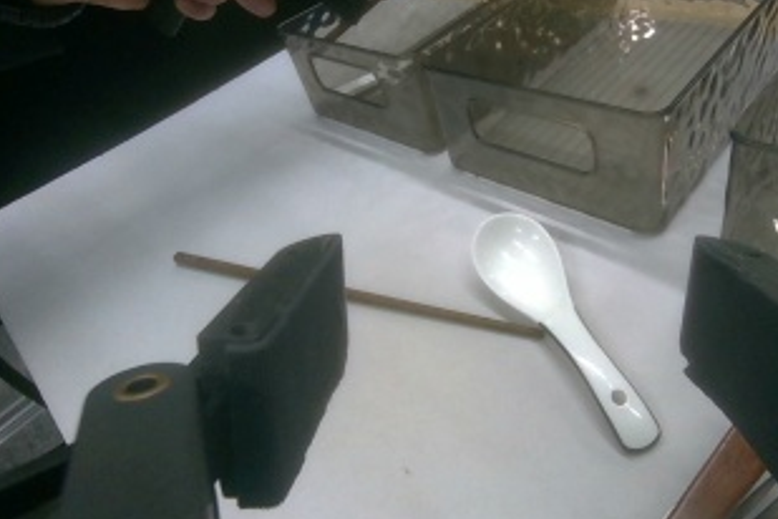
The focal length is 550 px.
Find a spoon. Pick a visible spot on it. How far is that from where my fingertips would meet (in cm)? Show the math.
Where the fingertips would meet: pixel (508, 264), depth: about 11.2 cm
Spoon: pixel (514, 250), depth: about 28.7 cm
Ahead = object depth - fingertip depth = 28.7 - 11.2 = 17.5 cm
Right of the fingertips: about 1.7 cm
Down from the fingertips: about 0.3 cm
Straight-line distance = sqrt(ahead^2 + right^2 + down^2) = sqrt(17.5^2 + 1.7^2 + 0.3^2) = 17.6 cm
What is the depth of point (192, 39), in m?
0.89
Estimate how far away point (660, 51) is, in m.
0.42
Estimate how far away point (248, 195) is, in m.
0.40
